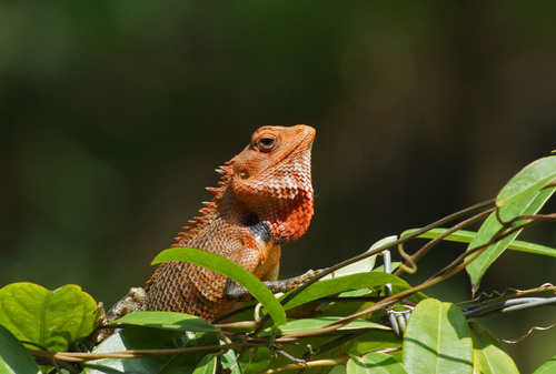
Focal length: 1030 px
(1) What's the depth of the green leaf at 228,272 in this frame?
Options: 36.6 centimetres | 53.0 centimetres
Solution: 36.6 centimetres
